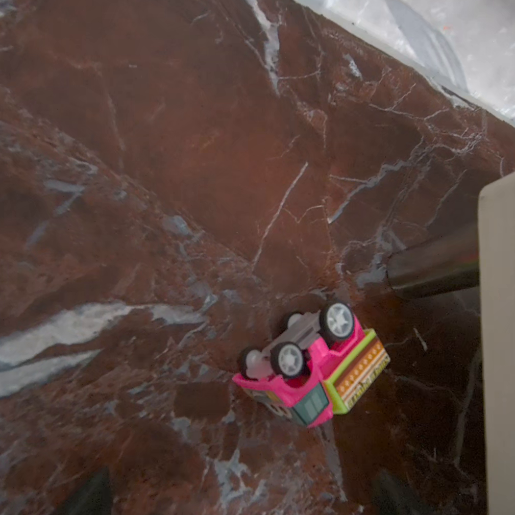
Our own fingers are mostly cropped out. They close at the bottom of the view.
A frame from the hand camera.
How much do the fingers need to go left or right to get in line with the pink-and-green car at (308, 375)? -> Close to 2.1 centimeters to the right.
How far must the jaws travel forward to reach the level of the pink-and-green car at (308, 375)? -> 2.8 centimeters in the pointing direction.
